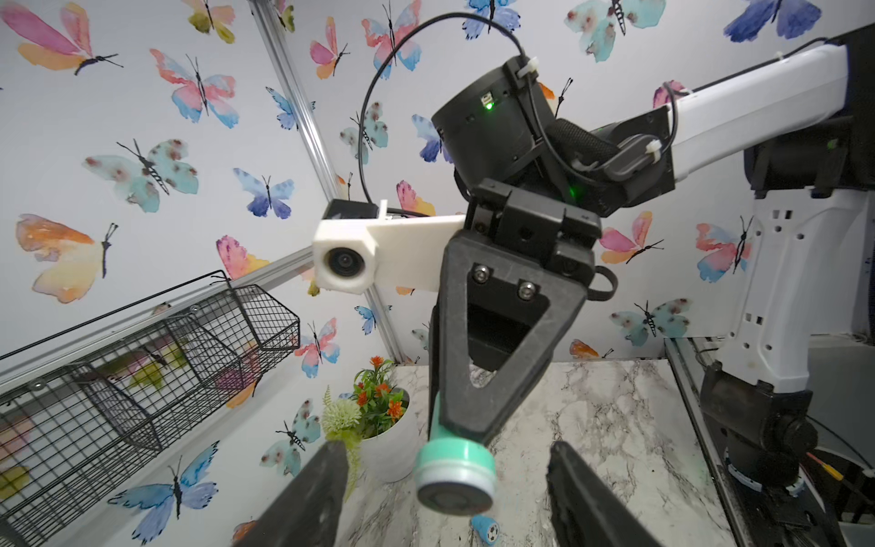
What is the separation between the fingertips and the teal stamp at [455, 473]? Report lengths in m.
It measures 0.017 m.
